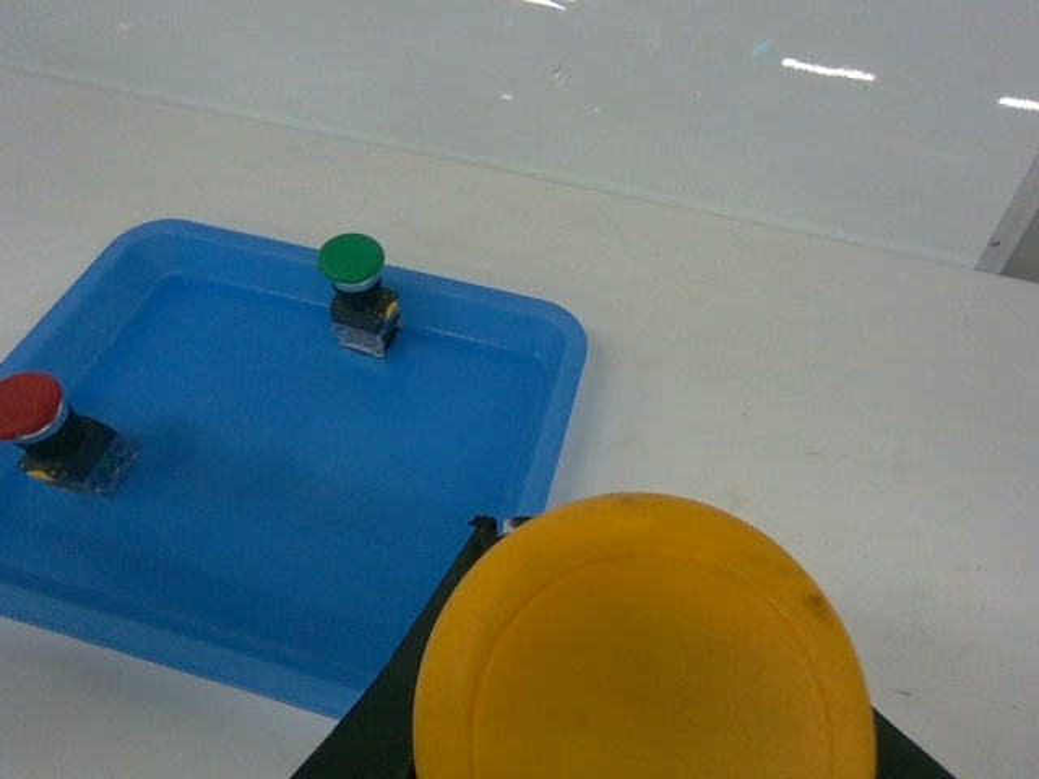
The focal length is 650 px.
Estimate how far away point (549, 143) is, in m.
0.535
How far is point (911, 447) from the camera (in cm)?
40.8
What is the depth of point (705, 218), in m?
0.518
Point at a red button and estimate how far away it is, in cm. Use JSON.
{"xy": [30, 408], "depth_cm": 30.7}
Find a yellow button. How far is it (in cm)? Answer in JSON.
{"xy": [642, 641], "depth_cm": 6.6}
